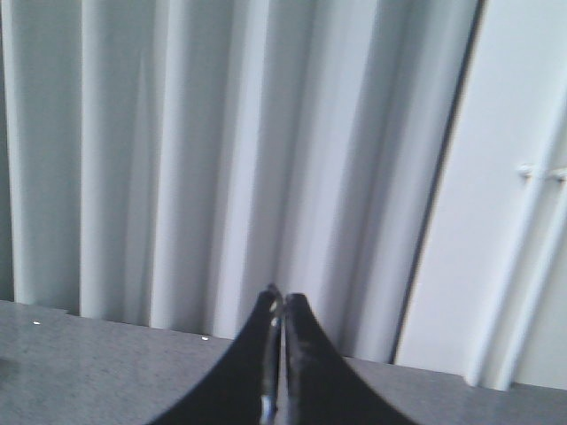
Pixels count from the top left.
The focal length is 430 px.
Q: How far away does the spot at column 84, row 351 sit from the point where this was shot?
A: About 65.4 cm
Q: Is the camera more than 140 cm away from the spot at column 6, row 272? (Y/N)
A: N
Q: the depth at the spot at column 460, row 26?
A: About 58.0 cm
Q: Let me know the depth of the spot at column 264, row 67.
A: About 59.6 cm
